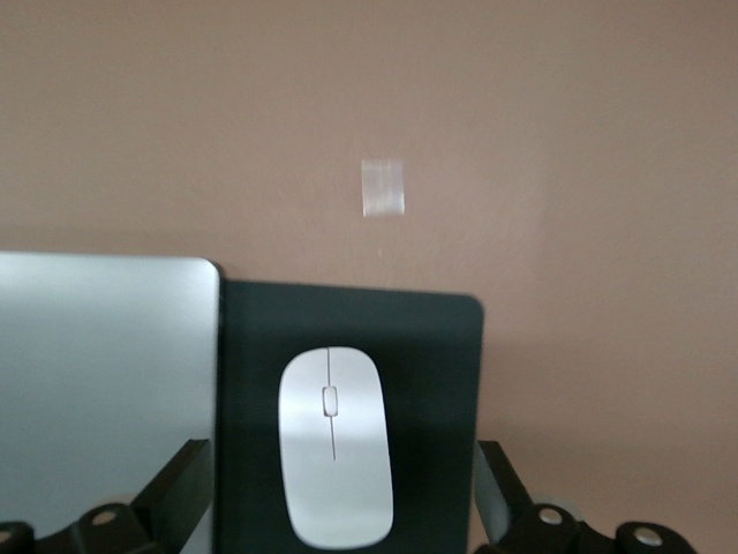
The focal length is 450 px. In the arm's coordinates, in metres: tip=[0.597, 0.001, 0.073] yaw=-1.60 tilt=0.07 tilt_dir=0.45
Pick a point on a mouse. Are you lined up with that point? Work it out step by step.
Mouse: pixel (334, 462)
Going straight down, the gripper lands at: (358, 392)
Offset right in the image ≈ -0.012 m
Offset up in the image ≈ -0.034 m
Image right, in the arm's axes = (cos(yaw), sin(yaw)) = (cos(-1.60), sin(-1.60)) = (-0.029, -1.000)
Image up, in the arm's axes = (-sin(yaw), cos(yaw)) = (1.000, -0.029)
Move = offset right × image right + offset up × image up = -0.012 × (-0.029, -1.000) + (-0.034) × (1.000, -0.029) = (-0.034, 0.013) m
Goal = tip + move = (0.597, 0.001) + (-0.034, 0.013) = (0.563, 0.014) m
Length of the move = √((-0.034)² + 0.013²) = 0.036 m
Lined up (within 0.02 m)? 0.036 ≥ 0.02, so no
